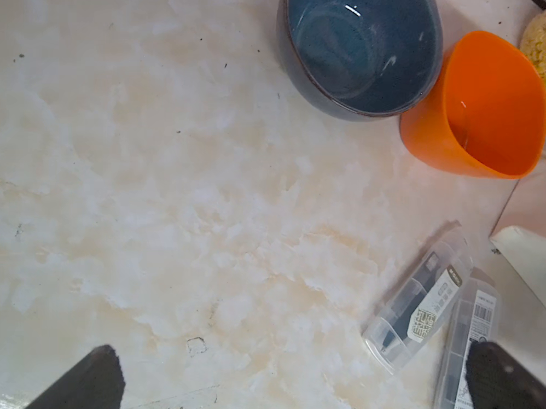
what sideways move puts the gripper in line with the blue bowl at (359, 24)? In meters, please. 0.063 meters right
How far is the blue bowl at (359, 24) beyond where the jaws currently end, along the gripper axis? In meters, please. 0.296 meters
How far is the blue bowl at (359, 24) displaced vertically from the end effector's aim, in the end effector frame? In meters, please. 0.041 meters up
